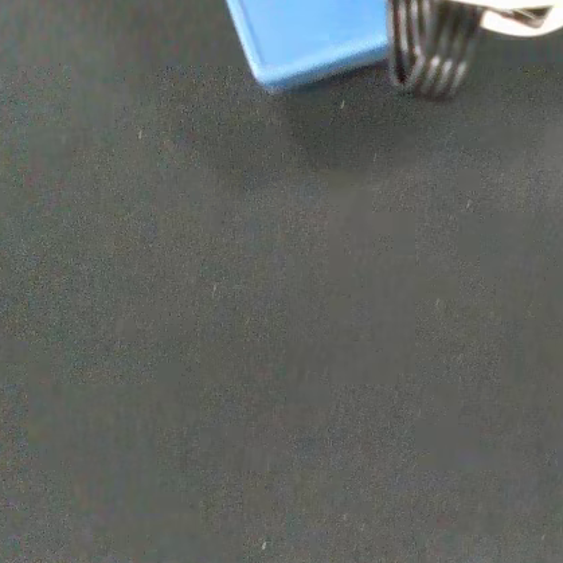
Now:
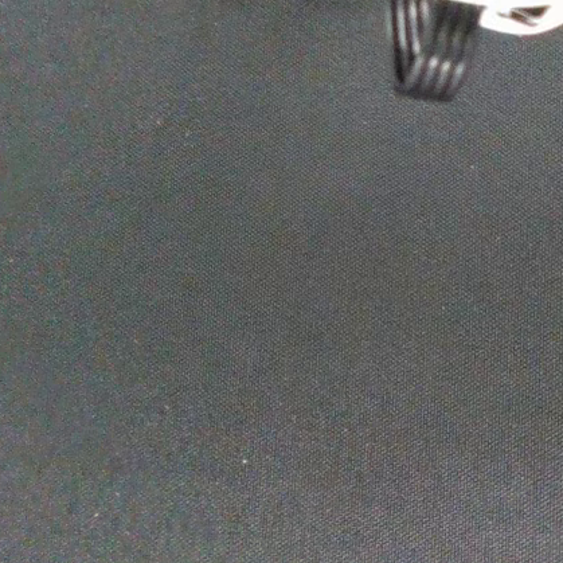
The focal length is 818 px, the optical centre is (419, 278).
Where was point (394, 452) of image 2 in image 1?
[382, 529]
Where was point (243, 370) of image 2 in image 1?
[257, 466]
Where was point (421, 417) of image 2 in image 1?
[403, 498]
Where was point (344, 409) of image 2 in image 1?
[340, 495]
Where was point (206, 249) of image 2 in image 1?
[225, 368]
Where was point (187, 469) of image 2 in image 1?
[212, 552]
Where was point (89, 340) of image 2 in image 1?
[131, 448]
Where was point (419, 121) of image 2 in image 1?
[393, 258]
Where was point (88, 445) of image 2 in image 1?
[130, 536]
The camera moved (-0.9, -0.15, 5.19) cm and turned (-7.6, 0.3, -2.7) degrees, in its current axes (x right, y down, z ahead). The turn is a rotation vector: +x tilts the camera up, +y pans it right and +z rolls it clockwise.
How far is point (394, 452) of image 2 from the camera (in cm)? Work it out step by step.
Same point in image 1: (382, 529)
Lens distortion: small
Without the rotation = (382, 529) rotated by (7.6, -0.3, 2.7) degrees = (370, 412)
Shift in y = 412 - 452 = -40 px
Pixels from centre = 412 - 278 = 134 px
Depth = (focal length * move down - pixels from centre * move ahead) / shift = (818 * (-0.15) - 134 * 5.19) / (-40) = (-122.7 - 695.46) / (-40) = -818.16 / (-40) = 20.5 cm
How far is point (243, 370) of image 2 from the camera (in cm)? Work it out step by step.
Same point in image 1: (257, 466)
Lens distortion: small
Without the rotation = (257, 466) rotated by (7.6, -0.3, 2.7) degrees = (250, 347)
Shift in y = 347 - 370 = -23 px
Pixels from centre = 347 - 278 = 69 px
Depth = (focal length * move down - pixels from centre * move ahead) / shift = (818 * (-0.15) - 69 * 5.19) / (-23) = (-122.7 - 358.11) / (-23) = -480.81 / (-23) = 20.9 cm
